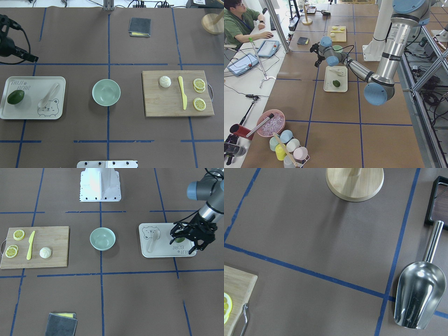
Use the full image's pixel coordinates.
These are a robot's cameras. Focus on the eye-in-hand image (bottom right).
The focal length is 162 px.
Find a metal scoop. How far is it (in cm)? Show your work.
Location: (418, 297)
Edge pixels: (412, 328), (435, 221)
Size in pixels = √((435 - 412)² + (328 - 221)²) = 109 px
Physical size ≈ 23.2 cm
Distance = focal length · physical size / size in pixels = 162 · 23.2 / 109 = 34.5 cm
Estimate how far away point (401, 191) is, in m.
0.416
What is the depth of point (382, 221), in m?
0.398
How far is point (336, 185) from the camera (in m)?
0.404
